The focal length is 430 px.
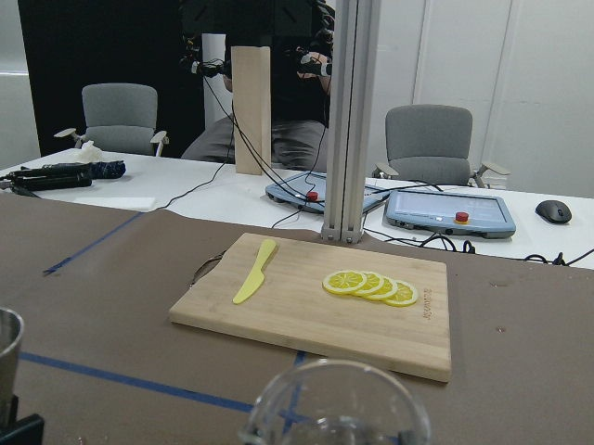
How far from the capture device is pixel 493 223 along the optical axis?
101.2cm

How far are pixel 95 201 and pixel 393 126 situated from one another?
4.549 ft

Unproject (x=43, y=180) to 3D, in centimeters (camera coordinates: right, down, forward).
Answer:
(-72.2, -11.6, 121.4)

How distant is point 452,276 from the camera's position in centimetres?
64.5

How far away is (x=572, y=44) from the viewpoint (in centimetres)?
215.5

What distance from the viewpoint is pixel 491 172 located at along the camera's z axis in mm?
2052

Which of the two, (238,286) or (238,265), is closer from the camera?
(238,286)

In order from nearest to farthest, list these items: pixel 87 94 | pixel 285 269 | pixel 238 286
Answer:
1. pixel 238 286
2. pixel 285 269
3. pixel 87 94

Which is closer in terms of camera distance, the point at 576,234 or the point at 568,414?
the point at 568,414

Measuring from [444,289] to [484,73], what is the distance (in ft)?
6.867

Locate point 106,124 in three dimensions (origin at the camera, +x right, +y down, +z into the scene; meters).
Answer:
(-1.153, -0.580, 2.580)

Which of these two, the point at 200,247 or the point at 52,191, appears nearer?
the point at 200,247

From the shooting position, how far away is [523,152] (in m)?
2.411

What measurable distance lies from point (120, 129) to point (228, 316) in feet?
7.783

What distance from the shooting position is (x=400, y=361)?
0.454m

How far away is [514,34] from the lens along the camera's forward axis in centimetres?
219.8

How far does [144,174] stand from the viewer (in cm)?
139.4

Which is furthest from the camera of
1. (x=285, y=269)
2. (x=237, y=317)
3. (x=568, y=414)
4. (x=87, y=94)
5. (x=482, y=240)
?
(x=87, y=94)

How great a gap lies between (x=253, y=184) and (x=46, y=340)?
0.874 meters

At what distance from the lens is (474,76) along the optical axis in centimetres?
231.7

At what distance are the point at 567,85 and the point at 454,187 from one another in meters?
1.469

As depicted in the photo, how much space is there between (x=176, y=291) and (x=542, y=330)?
0.477 metres

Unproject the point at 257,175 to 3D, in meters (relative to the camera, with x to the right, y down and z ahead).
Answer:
(-0.133, -0.149, 1.408)
